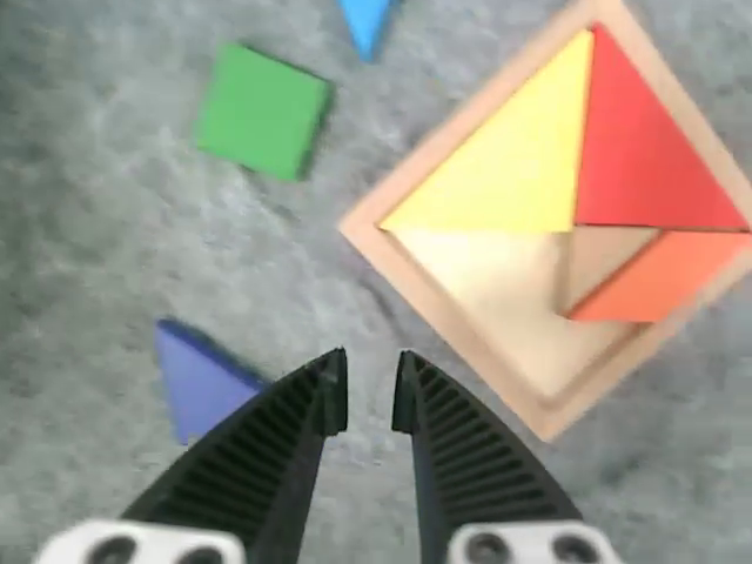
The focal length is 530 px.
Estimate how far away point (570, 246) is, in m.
0.196
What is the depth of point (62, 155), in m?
0.182
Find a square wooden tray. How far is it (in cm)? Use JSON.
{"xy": [435, 296], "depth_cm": 19.5}
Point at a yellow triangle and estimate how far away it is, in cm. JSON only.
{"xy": [517, 163], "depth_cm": 18.4}
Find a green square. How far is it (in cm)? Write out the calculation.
Location: (260, 112)
Opposite edges: (205, 91), (318, 133)
Size in pixels = sqrt((318 - 205)^2 + (133 - 91)^2) = 121 px
Real size ≈ 3.9 cm
Depth = focal length * real size / size in pixels = 530 * 3.9 / 121 = 17.1 cm
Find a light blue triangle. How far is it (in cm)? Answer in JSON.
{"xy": [366, 18], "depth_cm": 17.6}
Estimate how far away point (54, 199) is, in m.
0.184
